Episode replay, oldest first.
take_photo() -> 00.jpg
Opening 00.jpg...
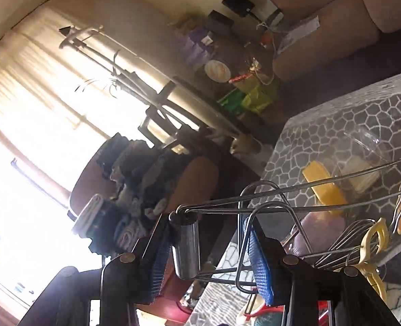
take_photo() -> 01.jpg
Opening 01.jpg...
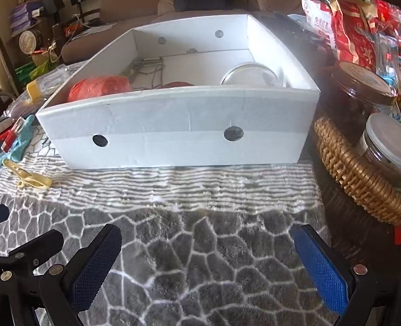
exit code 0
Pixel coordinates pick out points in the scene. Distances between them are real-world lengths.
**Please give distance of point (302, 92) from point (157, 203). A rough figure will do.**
They're about 18 cm apart.

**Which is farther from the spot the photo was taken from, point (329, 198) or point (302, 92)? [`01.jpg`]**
Probably point (329, 198).

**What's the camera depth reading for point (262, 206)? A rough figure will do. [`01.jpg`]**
About 21 cm from the camera.

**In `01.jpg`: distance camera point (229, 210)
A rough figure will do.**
About 21 cm.

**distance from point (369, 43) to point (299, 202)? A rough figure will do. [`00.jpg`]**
About 75 cm, straight-line.

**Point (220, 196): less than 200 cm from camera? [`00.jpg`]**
yep

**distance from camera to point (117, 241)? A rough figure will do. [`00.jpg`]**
The depth is 88 cm.

